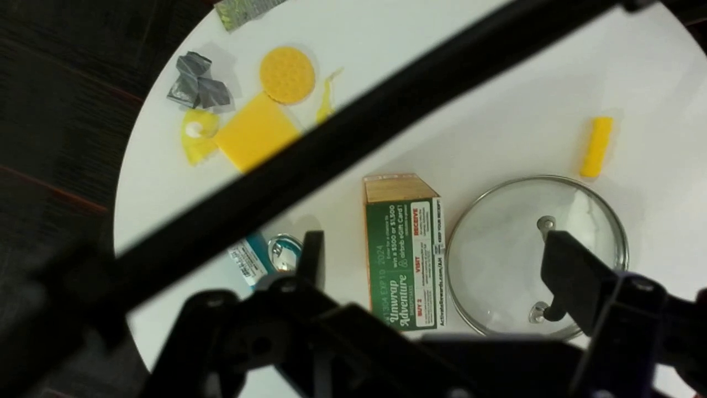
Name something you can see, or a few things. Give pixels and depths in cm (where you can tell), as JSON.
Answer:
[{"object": "box", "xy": [404, 260], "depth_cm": 26.3}, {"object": "yellow disk", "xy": [286, 74], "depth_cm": 35.4}, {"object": "glass lid", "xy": [497, 243]}, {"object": "short yellow stick", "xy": [596, 147], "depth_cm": 35.8}, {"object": "dark strip", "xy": [358, 132]}, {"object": "yellow square", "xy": [260, 130], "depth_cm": 36.4}]

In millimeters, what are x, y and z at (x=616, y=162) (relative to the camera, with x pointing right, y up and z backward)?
(236, 34, -368)

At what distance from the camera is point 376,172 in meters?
0.373

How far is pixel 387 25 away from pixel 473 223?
19.4cm

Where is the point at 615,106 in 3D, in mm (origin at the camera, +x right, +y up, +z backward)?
(229, 82, -359)

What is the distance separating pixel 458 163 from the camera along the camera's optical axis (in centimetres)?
37.1

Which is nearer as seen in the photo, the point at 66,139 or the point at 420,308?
the point at 420,308

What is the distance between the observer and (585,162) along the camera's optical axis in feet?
1.200

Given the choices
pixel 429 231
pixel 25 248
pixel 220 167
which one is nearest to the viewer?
pixel 429 231

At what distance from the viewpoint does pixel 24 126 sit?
108.8 centimetres

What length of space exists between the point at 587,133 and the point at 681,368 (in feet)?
0.965

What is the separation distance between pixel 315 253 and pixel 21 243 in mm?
1395

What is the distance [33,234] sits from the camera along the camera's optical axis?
3.779 feet

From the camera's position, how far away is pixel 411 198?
257 mm

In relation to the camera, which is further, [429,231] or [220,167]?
[220,167]

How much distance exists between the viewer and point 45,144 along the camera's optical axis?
1096 mm

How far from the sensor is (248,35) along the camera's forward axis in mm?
351

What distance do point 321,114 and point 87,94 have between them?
3.266 ft
